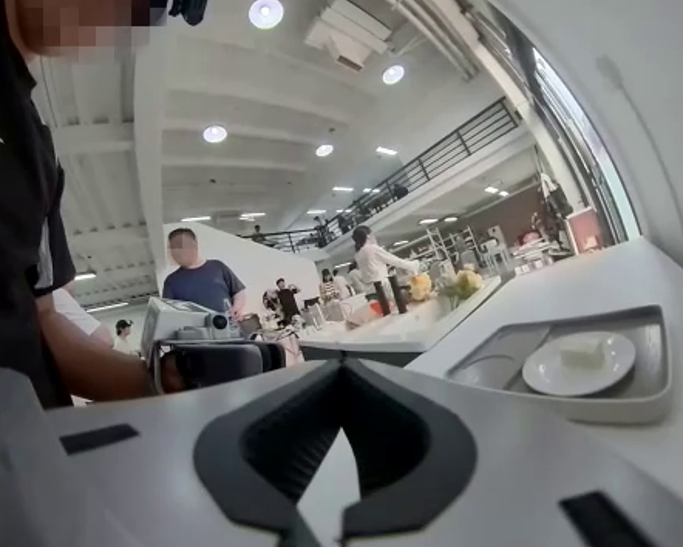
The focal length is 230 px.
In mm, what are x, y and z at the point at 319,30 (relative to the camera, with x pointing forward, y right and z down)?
(2600, -370, -3938)

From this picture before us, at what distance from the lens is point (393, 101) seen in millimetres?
4423

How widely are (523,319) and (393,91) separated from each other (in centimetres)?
562.7

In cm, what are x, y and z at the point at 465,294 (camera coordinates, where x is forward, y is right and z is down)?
(95.7, 54.3, 10.0)

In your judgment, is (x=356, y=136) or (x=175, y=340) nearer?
(x=175, y=340)

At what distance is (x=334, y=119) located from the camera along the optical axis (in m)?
4.689

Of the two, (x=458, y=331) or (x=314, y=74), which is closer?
(x=458, y=331)

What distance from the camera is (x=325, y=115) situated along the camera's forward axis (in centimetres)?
448.4

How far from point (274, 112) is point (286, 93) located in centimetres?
49.1

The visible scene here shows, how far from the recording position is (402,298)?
1.045m

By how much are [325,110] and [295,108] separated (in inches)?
27.73

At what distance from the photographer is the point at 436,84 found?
4.066m

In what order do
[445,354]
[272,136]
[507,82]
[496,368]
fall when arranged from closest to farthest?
[496,368] → [445,354] → [507,82] → [272,136]

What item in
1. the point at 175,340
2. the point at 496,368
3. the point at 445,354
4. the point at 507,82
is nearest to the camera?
the point at 175,340

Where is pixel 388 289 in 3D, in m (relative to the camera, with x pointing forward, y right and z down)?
(1.128, 0.229, 0.081)

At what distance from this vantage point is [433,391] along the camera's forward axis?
0.076 metres

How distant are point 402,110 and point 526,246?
4.099m

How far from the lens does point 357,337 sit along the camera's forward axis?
873 mm

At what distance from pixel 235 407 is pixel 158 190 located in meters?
2.611

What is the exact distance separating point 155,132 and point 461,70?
17.688 feet

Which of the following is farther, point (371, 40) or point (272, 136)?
point (272, 136)

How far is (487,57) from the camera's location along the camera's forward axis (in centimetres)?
262.5

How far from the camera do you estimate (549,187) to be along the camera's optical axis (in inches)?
100.65
